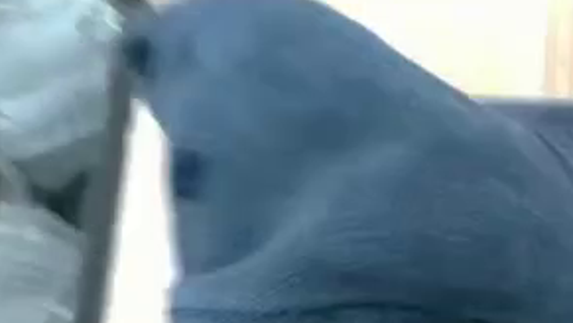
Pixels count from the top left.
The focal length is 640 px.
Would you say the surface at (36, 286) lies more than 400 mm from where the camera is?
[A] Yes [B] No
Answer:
[A]
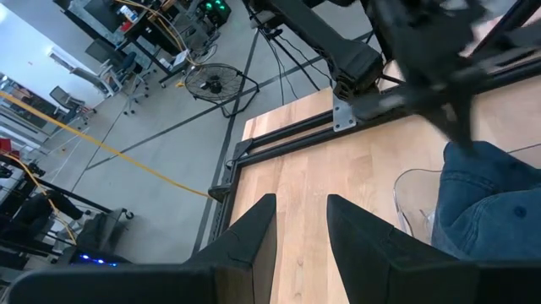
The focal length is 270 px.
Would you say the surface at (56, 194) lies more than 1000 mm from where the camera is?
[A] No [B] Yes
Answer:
[B]
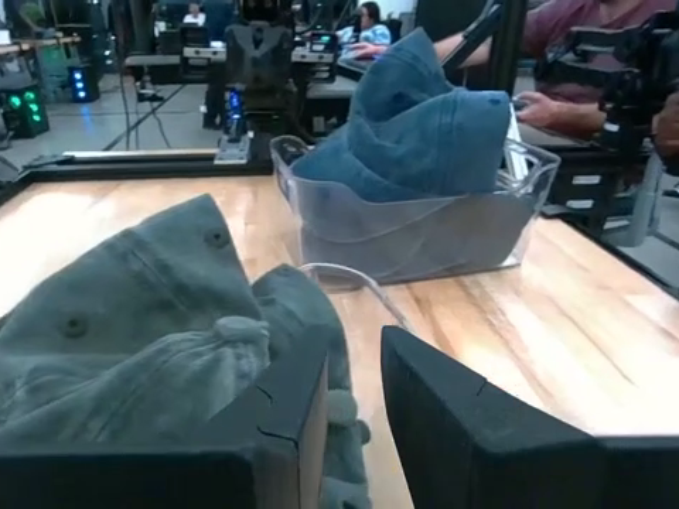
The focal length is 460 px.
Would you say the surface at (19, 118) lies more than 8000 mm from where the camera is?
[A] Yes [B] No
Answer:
[B]
